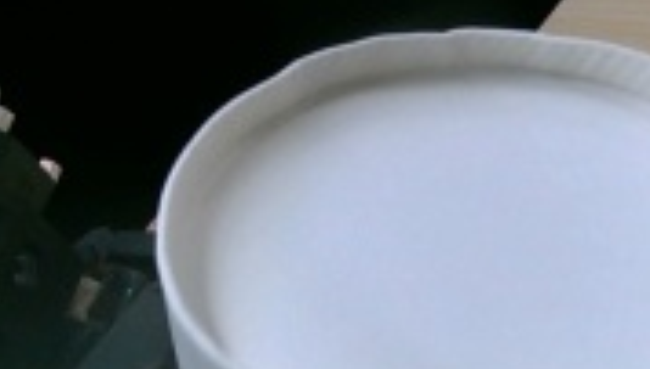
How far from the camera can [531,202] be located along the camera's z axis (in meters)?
0.073

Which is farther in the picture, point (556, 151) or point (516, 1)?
point (516, 1)

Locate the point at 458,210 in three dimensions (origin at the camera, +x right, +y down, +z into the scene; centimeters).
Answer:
(1.3, 0.2, 7.3)

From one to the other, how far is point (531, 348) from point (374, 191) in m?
0.024

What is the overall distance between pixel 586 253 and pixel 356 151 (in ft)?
0.085

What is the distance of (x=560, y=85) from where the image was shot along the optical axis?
0.088 metres

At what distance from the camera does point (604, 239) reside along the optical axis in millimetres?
69

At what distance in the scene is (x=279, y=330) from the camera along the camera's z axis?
64 millimetres

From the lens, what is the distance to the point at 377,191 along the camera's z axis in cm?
7.7

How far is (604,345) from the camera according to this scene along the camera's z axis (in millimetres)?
60

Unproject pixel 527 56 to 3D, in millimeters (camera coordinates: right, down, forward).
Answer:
(23, -14, 91)

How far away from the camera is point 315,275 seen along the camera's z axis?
69 mm

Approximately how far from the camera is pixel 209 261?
0.071 m

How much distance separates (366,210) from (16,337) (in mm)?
110

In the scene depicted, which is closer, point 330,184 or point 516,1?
point 330,184

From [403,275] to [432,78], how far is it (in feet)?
0.102

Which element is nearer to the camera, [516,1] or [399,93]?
[399,93]

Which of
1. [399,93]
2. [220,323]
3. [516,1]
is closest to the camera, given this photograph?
[220,323]

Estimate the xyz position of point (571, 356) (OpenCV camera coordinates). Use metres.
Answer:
(0.019, 0.013, 0.059)

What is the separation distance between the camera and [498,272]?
67mm

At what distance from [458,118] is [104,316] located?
11.6cm

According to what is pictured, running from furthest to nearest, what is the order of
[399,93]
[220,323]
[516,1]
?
[516,1]
[399,93]
[220,323]
